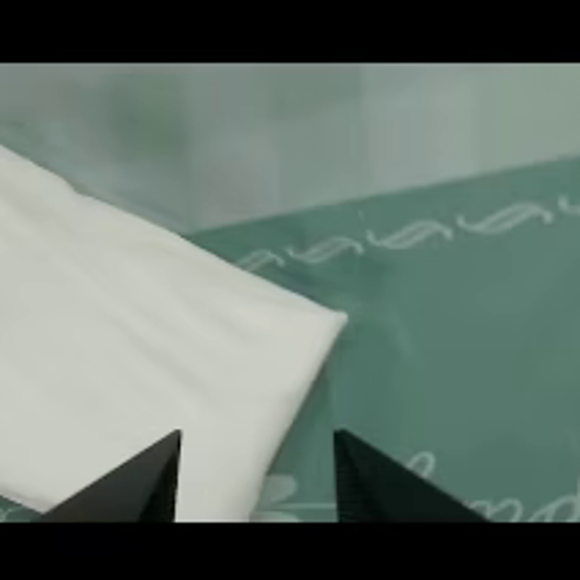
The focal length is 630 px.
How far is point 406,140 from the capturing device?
0.862 feet

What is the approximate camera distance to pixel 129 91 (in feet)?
1.003

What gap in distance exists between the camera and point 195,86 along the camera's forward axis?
29.4 cm

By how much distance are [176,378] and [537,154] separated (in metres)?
0.182

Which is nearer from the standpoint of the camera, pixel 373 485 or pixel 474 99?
pixel 373 485

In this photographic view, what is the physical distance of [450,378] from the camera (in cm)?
25.9

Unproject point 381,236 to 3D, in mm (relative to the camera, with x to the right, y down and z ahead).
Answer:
(38, -22, 267)

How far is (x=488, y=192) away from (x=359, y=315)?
7.1cm

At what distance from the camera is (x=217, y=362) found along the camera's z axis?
0.961ft

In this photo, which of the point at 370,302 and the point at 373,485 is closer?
the point at 373,485

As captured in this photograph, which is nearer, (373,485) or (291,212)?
(373,485)

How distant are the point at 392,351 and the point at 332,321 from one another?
0.094ft

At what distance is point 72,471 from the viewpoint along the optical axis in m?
0.296

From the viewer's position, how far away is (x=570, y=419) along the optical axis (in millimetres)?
243

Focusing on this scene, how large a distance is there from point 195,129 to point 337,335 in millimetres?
116

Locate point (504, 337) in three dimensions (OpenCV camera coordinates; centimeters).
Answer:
(8.4, 1.9, 25.1)

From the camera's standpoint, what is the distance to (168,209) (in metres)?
0.303

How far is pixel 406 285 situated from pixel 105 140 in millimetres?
165

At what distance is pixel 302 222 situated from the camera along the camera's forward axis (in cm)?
28.0

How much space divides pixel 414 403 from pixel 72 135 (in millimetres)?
214

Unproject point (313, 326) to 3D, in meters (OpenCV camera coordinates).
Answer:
(0.010, 0.016, 0.276)
